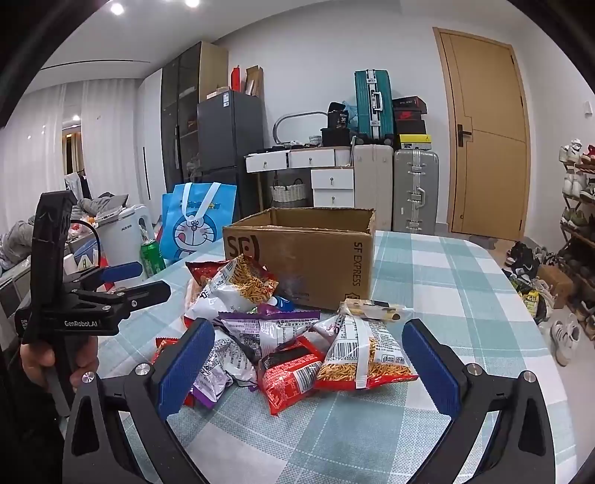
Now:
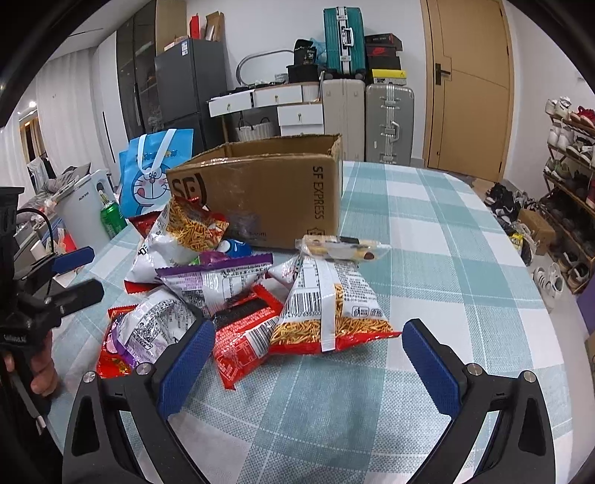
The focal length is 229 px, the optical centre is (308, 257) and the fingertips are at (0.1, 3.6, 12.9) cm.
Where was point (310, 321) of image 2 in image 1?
[349, 364]
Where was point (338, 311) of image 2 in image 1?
[371, 358]
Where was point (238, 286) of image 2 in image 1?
[290, 334]
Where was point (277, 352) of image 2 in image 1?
[320, 387]
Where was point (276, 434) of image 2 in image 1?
[310, 455]
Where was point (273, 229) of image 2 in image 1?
[316, 291]
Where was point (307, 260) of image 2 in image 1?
[348, 318]
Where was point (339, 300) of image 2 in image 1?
[372, 349]
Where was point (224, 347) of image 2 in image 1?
[275, 381]
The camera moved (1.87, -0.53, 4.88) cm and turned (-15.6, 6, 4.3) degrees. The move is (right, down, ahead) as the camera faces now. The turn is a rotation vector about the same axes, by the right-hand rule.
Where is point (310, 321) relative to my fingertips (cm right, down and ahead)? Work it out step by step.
Match in image 1: (349, 364)
Lens distortion: too large to triangulate
Depth by eye: about 15.1 cm
Right of the camera = (x - centre x) * depth / focal length = (310 - 308) * 15.1 / 229 = 0.1 cm
Down from the camera = (y - centre y) * depth / focal length = (321 - 257) * 15.1 / 229 = 4.2 cm
Offset = (right, down, depth) - fingertips = (0.1, 4.2, 15.1) - (0.1, 3.6, 12.9) = (0.0, 0.6, 2.2) cm
Is that point where the fingertips would close? no
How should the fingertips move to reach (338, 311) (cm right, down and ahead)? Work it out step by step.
Match in image 1: (371, 358)
Lens distortion: too large to triangulate
Depth by eye: about 15.7 cm
Right of the camera = (x - centre x) * depth / focal length = (338 - 308) * 15.7 / 229 = 2.1 cm
Down from the camera = (y - centre y) * depth / focal length = (311 - 257) * 15.7 / 229 = 3.7 cm
Offset = (right, down, depth) - fingertips = (2.1, 3.7, 15.7) - (0.1, 3.6, 12.9) = (2.0, 0.1, 2.8) cm
Is that point where the fingertips would close? no
